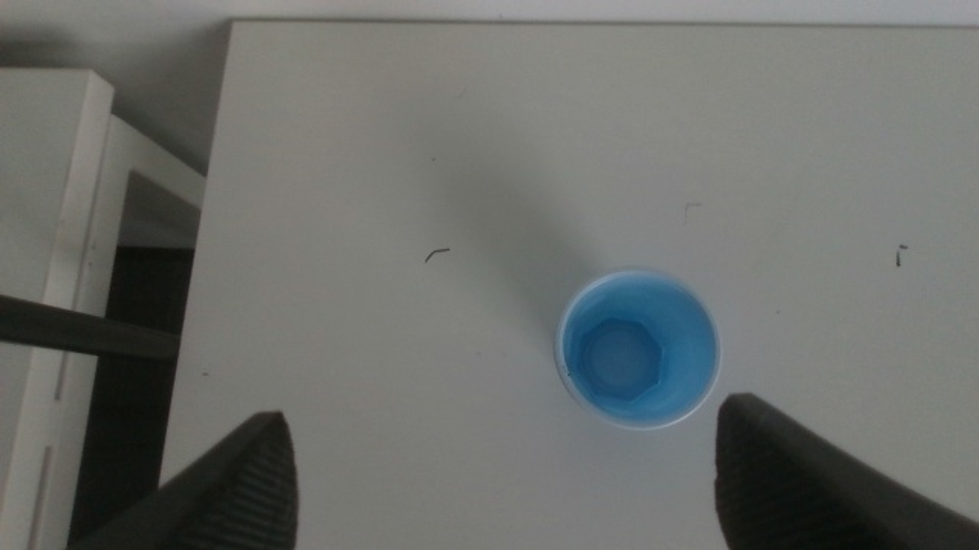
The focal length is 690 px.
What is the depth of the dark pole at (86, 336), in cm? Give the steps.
Physical span: about 1.7 cm
Edges: (83, 352), (91, 314)
Span in pixels = sqrt((91 - 83)^2 + (352 - 314)^2) = 39 px
Depth = focal length * physical span / span in pixels = 690 * 1.7 / 39 = 30.1 cm
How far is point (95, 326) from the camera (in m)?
0.322
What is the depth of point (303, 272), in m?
0.403
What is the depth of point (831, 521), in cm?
8.4
